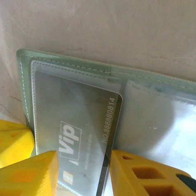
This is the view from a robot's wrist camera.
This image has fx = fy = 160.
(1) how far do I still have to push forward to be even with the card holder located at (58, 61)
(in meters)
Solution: about 0.019 m
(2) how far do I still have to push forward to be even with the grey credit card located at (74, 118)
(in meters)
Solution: about 0.012 m
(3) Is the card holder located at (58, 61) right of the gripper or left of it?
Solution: left
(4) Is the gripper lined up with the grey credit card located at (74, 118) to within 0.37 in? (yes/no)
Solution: no
